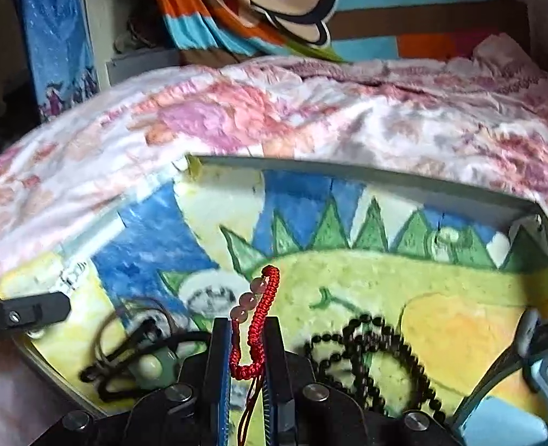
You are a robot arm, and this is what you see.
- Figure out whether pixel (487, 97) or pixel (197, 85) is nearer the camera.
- Pixel (197, 85)
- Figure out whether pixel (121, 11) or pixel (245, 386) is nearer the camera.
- Pixel (245, 386)
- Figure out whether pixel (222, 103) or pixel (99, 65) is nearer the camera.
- Pixel (222, 103)
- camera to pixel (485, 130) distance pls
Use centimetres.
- 55.3 centimeters
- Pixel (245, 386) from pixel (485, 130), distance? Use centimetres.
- 65.2 centimeters
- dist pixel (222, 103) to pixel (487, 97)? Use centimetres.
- 83.1 centimeters
